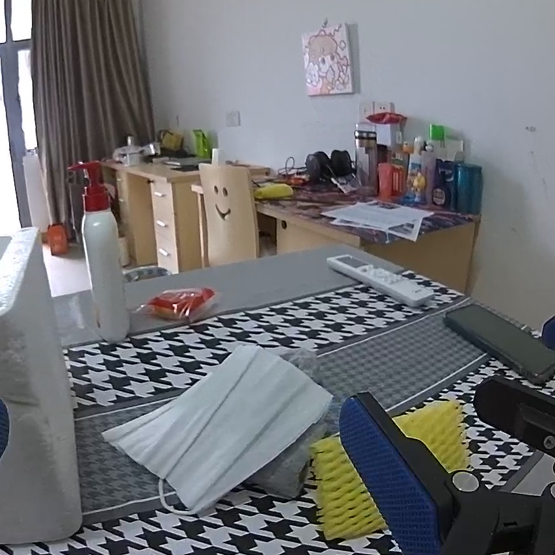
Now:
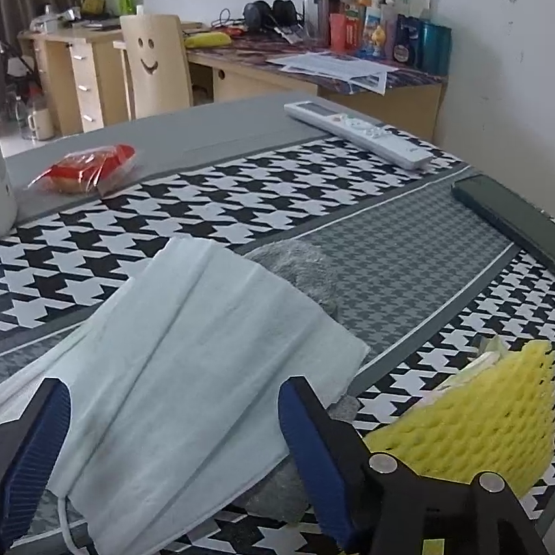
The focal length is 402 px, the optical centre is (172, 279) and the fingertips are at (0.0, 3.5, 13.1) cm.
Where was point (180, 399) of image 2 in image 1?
[237, 419]
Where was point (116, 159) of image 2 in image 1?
[201, 298]
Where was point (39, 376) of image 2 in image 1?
[151, 421]
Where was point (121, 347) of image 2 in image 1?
[209, 398]
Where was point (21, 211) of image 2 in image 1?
[132, 327]
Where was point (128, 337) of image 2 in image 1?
[213, 393]
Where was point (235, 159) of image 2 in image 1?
[285, 303]
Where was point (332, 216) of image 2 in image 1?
[346, 342]
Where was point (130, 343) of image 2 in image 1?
[214, 396]
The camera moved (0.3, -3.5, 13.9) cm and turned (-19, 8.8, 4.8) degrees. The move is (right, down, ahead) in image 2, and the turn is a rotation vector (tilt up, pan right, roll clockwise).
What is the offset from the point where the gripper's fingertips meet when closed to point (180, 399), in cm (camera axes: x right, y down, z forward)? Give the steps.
Match in image 1: (237, 419)
Lens distortion: too large to triangulate
Estimated depth: about 12.4 cm
Right of the camera = (x - centre x) * depth / focal length = (180 - 172) * 12.4 / 402 = 0.2 cm
Down from the camera = (y - centre y) * depth / focal length = (399 - 279) * 12.4 / 402 = 3.7 cm
From the fingertips = (right, down, depth) - fingertips = (0.2, 3.7, 12.4) - (0.0, 3.5, 13.1) = (0.2, 0.2, -0.7) cm
Would the fingertips close on that exact spot? yes
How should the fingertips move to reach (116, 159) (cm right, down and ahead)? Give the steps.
Match in image 1: (201, 298)
Lens distortion: too large to triangulate
Estimated depth: about 31.5 cm
Right of the camera: about -4.6 cm
Down from the camera: about -9.7 cm
From the fingertips = (right, down, depth) - fingertips = (-4.6, -9.7, 31.5) - (0.0, 3.5, 13.1) = (-4.6, -13.2, 18.4) cm
Would the fingertips close on that exact spot? no
